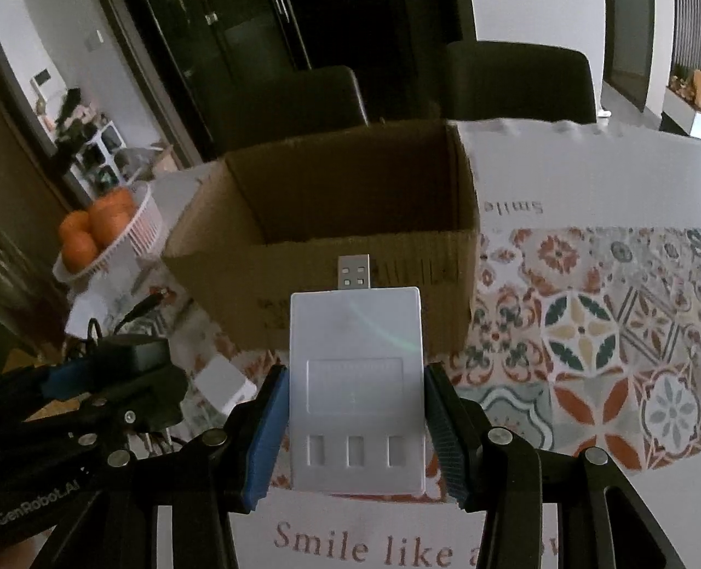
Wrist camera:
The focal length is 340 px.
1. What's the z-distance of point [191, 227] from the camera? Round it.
roughly 0.27 m
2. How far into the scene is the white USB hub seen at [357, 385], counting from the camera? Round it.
roughly 0.11 m
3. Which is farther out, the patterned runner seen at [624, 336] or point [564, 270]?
point [564, 270]
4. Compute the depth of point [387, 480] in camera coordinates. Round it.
roughly 0.10 m
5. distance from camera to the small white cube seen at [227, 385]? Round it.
roughly 0.30 m
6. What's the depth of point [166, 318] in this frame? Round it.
roughly 0.37 m
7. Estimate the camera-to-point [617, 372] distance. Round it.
roughly 0.23 m
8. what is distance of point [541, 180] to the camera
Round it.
roughly 0.41 m
